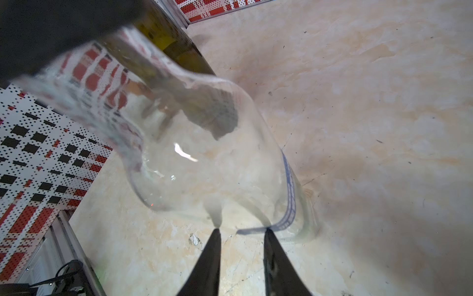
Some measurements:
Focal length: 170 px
Q1. How far am I from the bottle at (170, 38), measured at the fingertips? I need it in millimetres.
A1. 217 mm

